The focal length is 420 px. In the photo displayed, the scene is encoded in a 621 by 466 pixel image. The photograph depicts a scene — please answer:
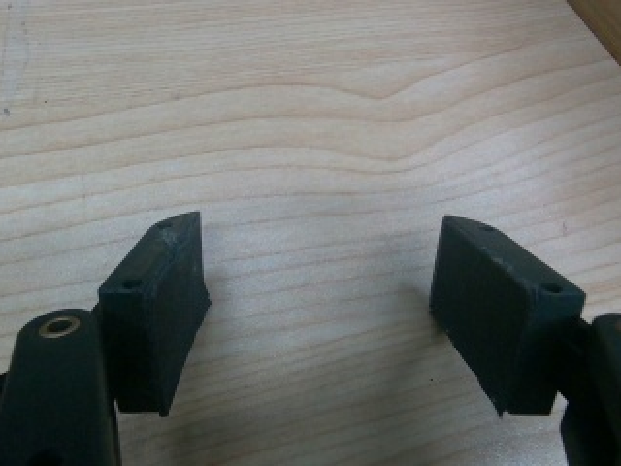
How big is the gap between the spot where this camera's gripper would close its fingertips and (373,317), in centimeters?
2.1

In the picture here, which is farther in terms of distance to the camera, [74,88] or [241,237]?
[74,88]

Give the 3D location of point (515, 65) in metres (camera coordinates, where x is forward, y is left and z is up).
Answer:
(0.150, -0.071, 0.058)

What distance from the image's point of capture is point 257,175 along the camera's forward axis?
124 millimetres

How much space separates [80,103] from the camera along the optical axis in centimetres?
13.2

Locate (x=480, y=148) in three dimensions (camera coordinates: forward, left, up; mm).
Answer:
(133, -52, 26)

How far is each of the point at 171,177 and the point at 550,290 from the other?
98 mm

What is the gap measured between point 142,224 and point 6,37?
0.098 meters

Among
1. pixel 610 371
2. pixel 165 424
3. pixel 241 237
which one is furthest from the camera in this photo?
pixel 241 237

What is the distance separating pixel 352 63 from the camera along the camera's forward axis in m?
0.147

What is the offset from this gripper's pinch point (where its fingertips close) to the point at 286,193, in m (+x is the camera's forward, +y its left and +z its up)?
(0.008, 0.009, 0.019)

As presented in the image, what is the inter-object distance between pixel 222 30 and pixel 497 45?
0.099 meters

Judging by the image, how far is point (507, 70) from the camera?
0.488ft

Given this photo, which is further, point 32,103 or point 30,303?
point 32,103

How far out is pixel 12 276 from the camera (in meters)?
0.105

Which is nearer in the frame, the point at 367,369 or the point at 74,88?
the point at 367,369

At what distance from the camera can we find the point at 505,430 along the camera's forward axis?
0.097 m

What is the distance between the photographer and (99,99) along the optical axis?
13.3 cm

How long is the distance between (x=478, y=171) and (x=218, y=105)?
0.083m

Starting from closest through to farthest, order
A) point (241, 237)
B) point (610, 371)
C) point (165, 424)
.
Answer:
point (610, 371)
point (165, 424)
point (241, 237)

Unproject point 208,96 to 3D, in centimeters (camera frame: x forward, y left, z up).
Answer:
(13.7, 3.4, 4.5)

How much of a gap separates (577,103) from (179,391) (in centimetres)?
14.9

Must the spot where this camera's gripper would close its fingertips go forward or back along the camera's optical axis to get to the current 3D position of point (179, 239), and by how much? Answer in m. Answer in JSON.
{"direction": "back", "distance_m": 0.035}

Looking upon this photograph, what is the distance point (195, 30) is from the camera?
0.151 meters

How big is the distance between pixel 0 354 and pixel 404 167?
11.8 centimetres

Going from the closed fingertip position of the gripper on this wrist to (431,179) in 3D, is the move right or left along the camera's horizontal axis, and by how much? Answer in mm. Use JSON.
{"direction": "right", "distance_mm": 34}

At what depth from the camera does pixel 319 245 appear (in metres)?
0.115
